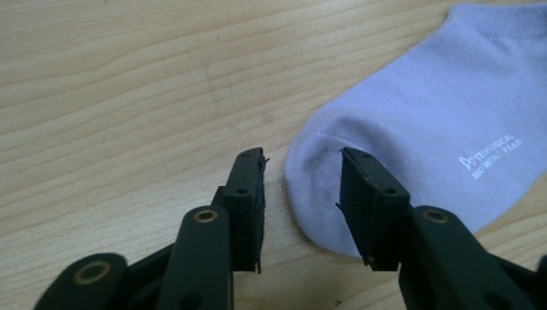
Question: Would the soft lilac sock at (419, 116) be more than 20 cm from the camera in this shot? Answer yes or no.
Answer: no

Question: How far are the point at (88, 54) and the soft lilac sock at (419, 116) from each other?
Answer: Roughly 16.5 cm.

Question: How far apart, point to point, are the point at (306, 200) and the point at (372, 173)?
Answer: Straight line: 2.8 cm.

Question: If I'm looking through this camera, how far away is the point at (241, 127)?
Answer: Roughly 12.9 cm.

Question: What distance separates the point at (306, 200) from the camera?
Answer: It's about 9.9 cm away.

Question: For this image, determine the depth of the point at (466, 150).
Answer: Approximately 12.5 cm.

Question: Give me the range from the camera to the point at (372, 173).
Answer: Somewhere near 7.9 cm.

